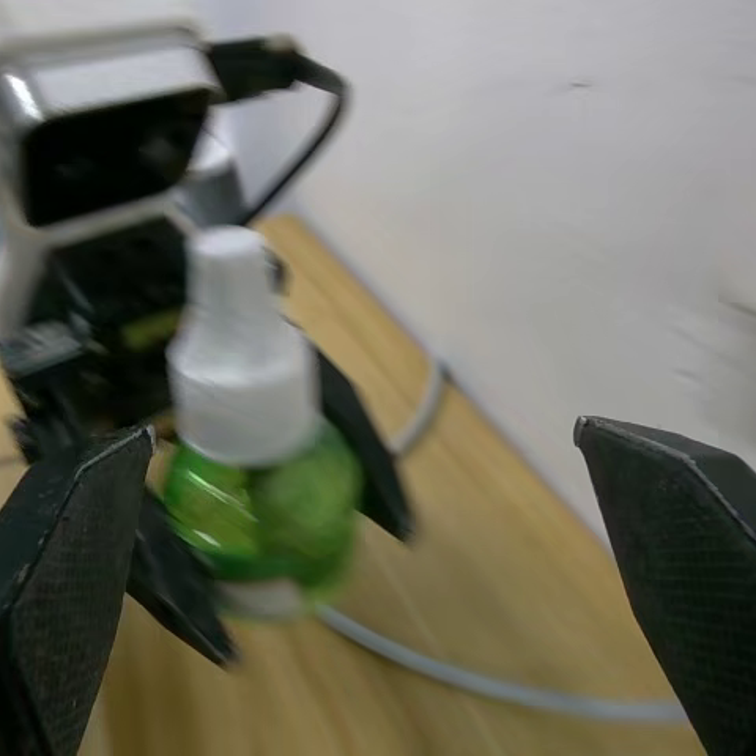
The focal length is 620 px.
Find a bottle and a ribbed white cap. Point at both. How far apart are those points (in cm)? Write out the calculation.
Bottle: pixel (260, 492), depth ≈ 13.4 cm
Ribbed white cap: pixel (243, 378), depth ≈ 12.2 cm
Difference in the image plane ≈ 2.5 cm
Depth difference = 13.4 - 12.2 = 1.2 cm
Straight-line distance = √(difference in the image plane² + depth difference²) = √(2.5² + 1.2²) = 2.8 cm
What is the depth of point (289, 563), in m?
0.137
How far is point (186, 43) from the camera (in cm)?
12.3
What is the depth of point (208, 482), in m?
0.136
